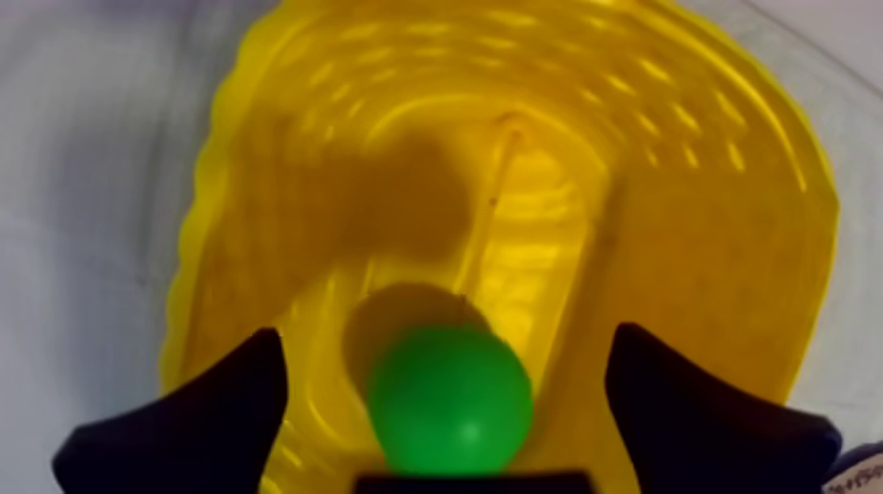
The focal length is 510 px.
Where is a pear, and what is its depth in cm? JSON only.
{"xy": [451, 401], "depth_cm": 17.9}
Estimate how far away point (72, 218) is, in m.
0.205
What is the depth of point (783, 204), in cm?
14.4
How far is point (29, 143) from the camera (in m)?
0.197
